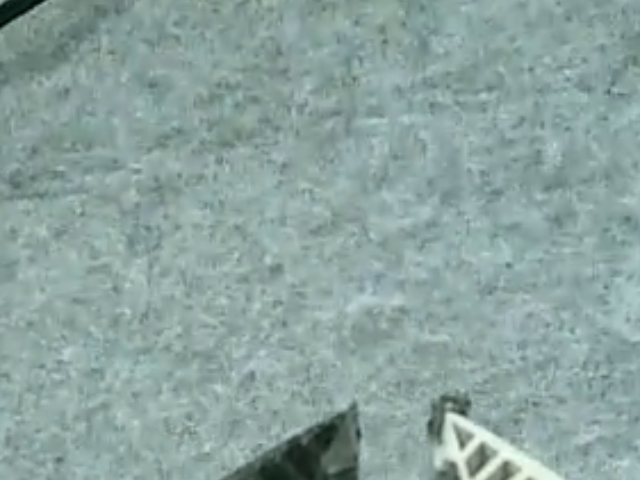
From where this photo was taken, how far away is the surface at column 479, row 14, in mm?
272 mm
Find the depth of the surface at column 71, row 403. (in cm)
28.4 cm
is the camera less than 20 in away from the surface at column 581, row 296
yep
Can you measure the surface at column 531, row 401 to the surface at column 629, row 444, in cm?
2.6 cm
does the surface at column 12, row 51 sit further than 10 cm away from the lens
yep
